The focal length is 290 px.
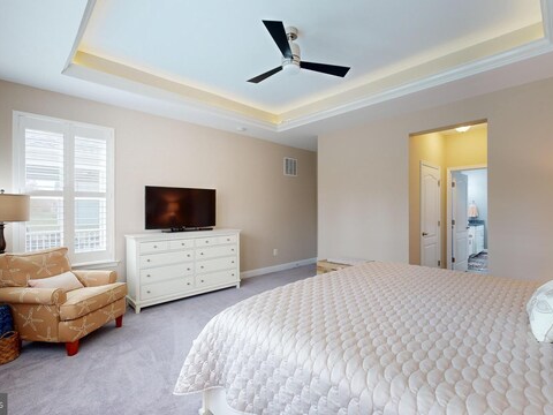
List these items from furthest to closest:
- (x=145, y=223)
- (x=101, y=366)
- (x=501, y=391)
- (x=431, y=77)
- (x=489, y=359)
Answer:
(x=145, y=223) > (x=431, y=77) > (x=101, y=366) > (x=489, y=359) > (x=501, y=391)

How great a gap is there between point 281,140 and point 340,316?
14.9 feet

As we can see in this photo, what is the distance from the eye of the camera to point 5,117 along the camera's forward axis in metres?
3.39

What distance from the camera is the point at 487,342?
3.77 feet

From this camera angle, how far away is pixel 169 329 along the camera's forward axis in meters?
3.19

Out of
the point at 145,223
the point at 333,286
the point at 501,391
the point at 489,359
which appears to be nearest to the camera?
the point at 501,391

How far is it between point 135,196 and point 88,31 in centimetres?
199

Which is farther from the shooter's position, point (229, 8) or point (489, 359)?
point (229, 8)

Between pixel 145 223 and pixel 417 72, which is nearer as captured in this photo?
pixel 417 72

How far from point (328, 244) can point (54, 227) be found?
377 cm

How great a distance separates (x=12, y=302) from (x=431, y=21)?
4.33 metres

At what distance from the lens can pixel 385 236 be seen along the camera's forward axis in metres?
4.19

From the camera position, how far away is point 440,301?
165 cm

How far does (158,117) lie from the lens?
14.3 ft

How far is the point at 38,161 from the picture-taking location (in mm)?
3590

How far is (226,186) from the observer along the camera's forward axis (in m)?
5.12

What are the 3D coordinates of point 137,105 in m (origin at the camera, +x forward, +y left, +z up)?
(3.98, 1.77, 1.33)

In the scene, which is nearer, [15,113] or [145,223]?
[15,113]

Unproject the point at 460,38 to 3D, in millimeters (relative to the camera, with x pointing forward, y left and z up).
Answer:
(2615, -1806, 1652)

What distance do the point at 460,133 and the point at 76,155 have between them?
5.74 meters

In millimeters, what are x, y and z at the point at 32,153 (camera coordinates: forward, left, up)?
(3557, 2686, 599)

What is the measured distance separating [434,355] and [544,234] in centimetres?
277

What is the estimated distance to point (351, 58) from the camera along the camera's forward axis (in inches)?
122
